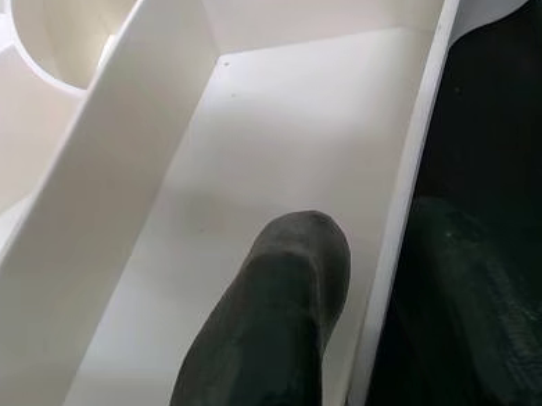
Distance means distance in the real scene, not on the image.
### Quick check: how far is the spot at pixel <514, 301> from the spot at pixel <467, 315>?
Approx. 0.6cm

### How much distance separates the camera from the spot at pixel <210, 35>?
Approx. 15.5cm

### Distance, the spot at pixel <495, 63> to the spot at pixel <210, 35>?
Approx. 7.6cm

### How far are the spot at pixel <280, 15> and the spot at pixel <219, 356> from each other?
Approx. 10.9cm

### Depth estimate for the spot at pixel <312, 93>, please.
Approx. 14.7cm

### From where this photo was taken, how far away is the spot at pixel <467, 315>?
Approx. 6.3cm

